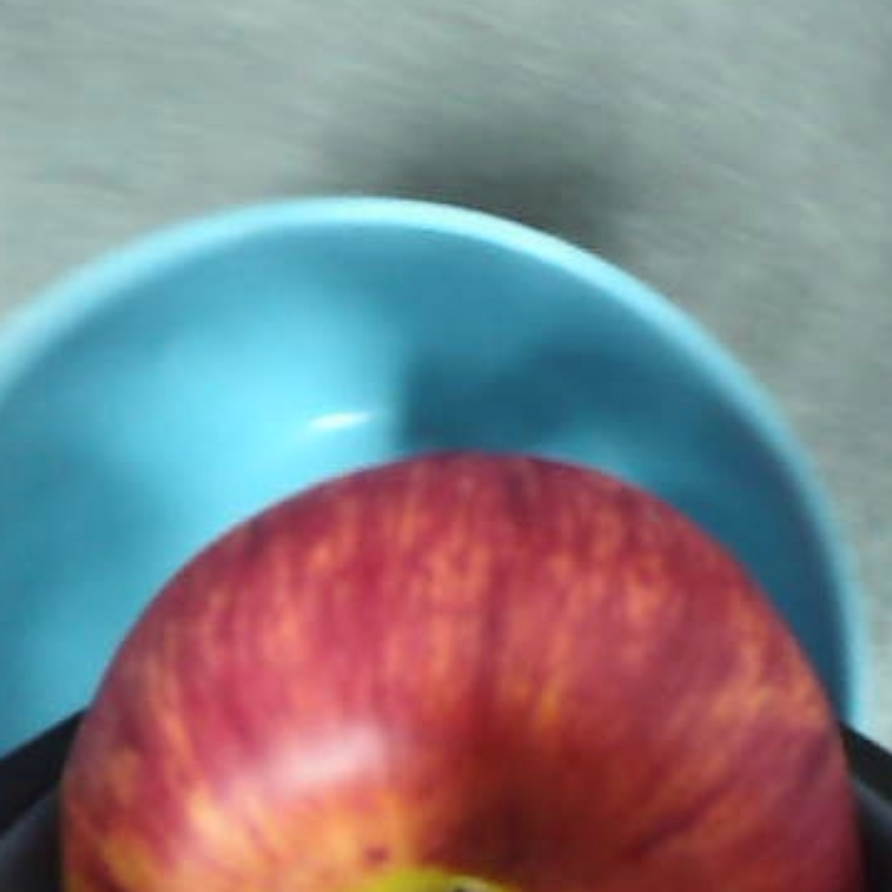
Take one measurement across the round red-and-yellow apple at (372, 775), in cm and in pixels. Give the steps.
True span ≈ 6.2 cm
Endpoints: (65, 775), (846, 775)
Apparent span = 846 − 65 = 781 px
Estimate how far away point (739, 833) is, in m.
0.081
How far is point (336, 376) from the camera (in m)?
0.166
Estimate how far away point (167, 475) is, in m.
0.164
